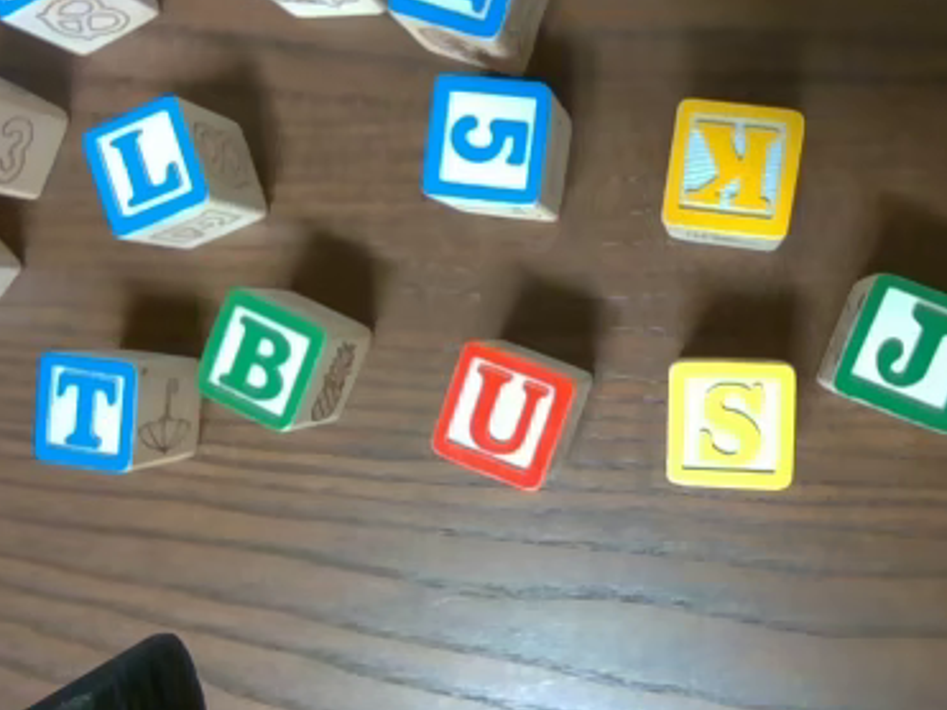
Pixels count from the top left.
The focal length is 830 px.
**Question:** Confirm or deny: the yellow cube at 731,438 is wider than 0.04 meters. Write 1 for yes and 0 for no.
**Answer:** 0

